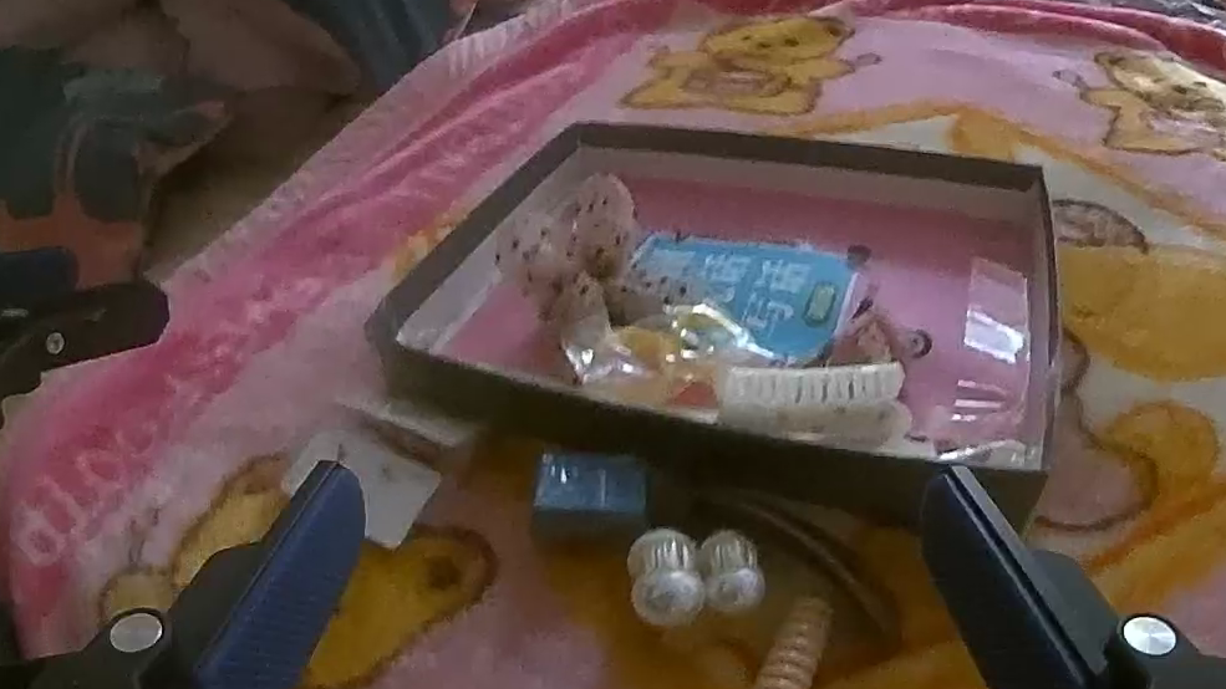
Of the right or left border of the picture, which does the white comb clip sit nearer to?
Right.
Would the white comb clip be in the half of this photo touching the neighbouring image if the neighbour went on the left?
No.
